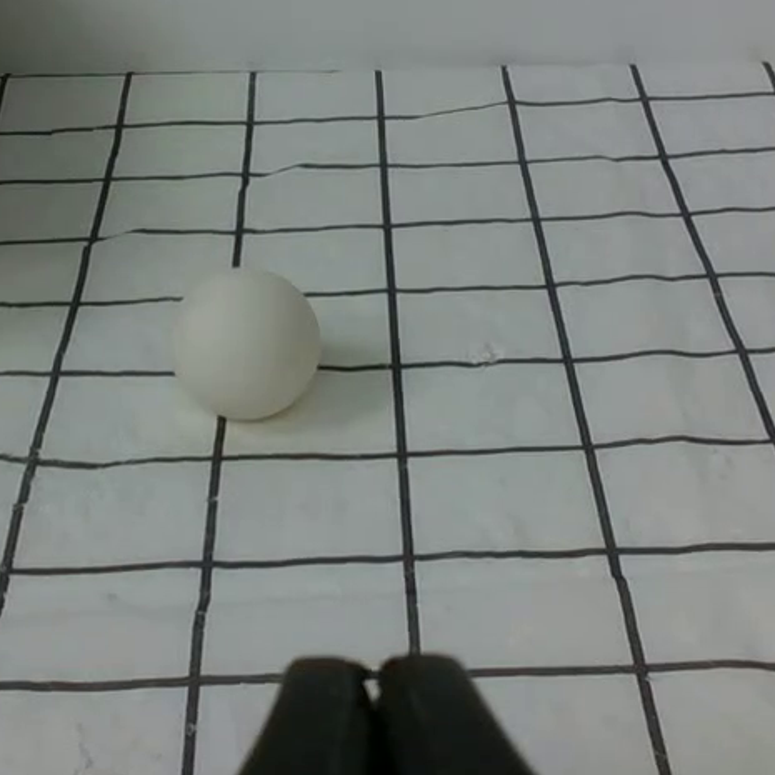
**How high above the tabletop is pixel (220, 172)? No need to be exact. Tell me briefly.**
It's 0 mm up.

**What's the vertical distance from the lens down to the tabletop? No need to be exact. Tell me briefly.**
It's 240 mm up.

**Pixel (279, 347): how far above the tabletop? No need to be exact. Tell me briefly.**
It's 24 mm up.

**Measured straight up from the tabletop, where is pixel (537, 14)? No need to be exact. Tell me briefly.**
It's 21 mm up.

